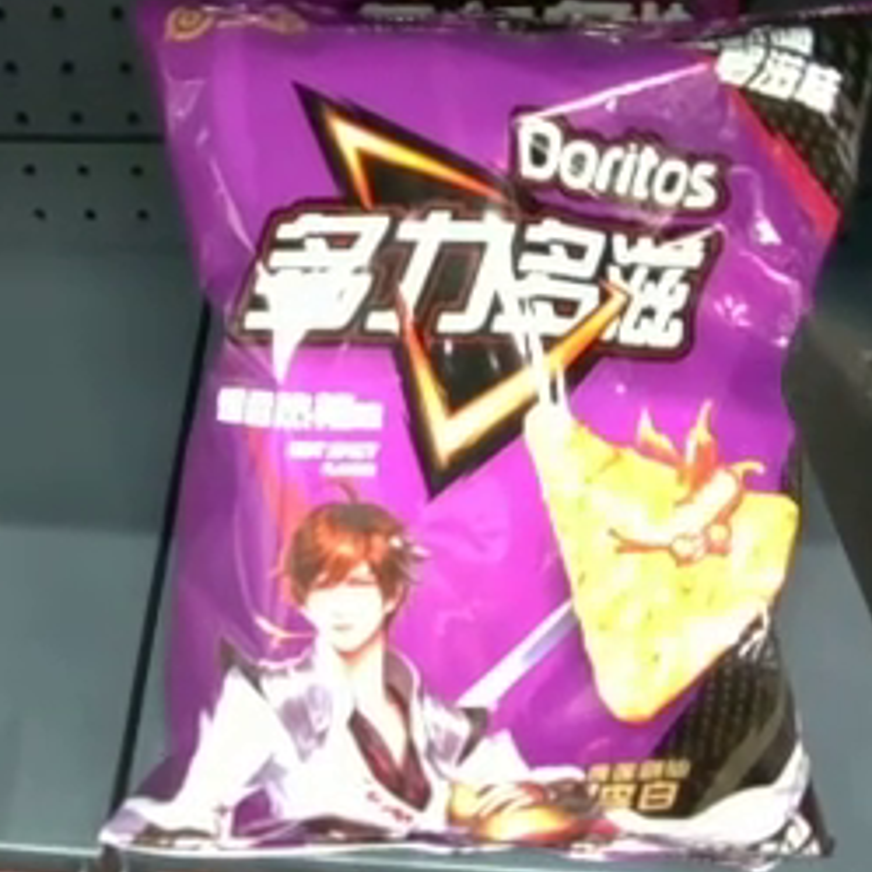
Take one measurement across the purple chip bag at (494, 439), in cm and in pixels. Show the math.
True size: about 21.7 cm
Edge pixels: (477, 843), (512, 28)
Size in the image = sqrt((512 - 477)^2 + (843 - 28)^2) = 816 px
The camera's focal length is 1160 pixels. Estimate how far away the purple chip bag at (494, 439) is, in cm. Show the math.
Distance = focal length * true size / size in the image = 1160 * 21.7 / 816 = 30.8 cm
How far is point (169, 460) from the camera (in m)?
0.452
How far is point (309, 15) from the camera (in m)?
0.319
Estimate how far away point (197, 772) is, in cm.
31.6
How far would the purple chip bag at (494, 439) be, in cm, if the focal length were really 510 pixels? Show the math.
Distance = focal length * true size / size in the image = 510 * 21.7 / 816 = 13.6 cm
